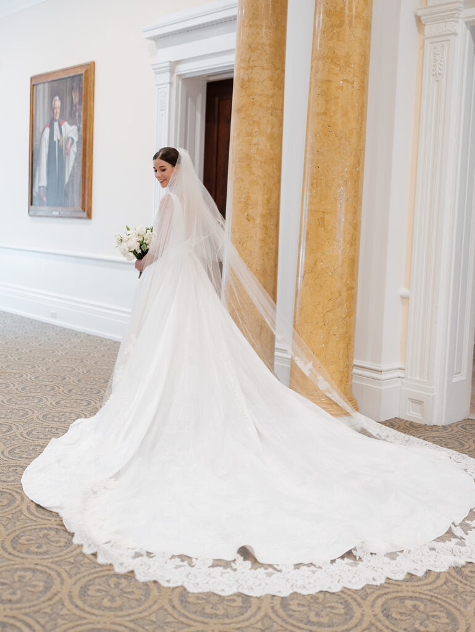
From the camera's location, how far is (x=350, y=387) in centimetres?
470

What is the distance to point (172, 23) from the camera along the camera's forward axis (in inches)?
270

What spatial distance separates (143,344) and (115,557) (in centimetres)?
148

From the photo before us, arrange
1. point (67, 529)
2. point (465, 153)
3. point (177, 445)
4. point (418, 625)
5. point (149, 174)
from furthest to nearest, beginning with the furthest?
point (149, 174) > point (465, 153) > point (177, 445) > point (67, 529) > point (418, 625)

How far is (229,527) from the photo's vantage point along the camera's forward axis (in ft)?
9.22

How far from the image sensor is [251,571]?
2539mm

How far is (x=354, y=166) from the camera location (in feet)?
14.6

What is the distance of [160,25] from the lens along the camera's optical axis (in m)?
7.00

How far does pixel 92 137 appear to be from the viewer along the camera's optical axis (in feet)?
27.0

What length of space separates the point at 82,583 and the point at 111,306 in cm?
589

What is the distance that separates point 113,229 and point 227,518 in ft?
18.7

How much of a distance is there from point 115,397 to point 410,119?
9.59 ft

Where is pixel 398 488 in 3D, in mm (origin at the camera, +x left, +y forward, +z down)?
(-772, 3205, 827)

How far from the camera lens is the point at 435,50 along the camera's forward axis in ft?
15.5

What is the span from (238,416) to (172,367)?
0.47 metres

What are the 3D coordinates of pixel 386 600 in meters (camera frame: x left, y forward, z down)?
(-0.54, 2.43, 1.03)

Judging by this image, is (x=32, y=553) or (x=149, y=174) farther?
(x=149, y=174)

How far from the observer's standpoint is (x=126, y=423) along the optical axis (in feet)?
11.8

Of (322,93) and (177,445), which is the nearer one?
(177,445)

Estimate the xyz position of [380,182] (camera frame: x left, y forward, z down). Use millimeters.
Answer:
(-1041, 4859, -971)

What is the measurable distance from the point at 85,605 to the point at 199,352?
1.68 m

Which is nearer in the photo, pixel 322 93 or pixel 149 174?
pixel 322 93

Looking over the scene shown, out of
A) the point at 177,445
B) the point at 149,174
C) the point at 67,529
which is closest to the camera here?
the point at 67,529
